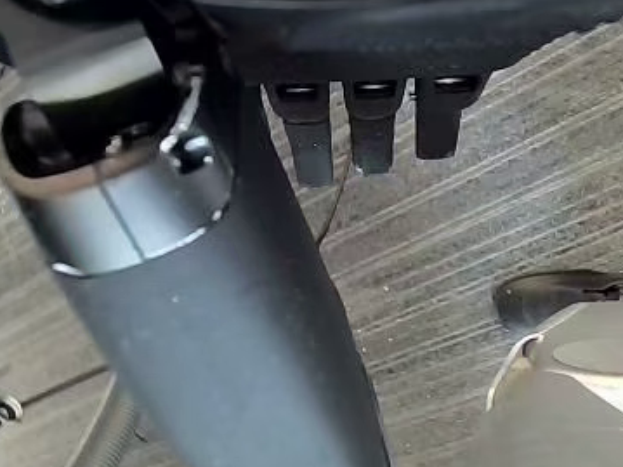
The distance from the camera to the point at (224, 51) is 64 mm.
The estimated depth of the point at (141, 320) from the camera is 68 mm.
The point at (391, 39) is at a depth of 64 mm.
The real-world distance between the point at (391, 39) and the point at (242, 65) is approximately 20 mm.
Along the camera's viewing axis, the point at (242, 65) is 68 mm out.
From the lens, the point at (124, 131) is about 60 mm away.
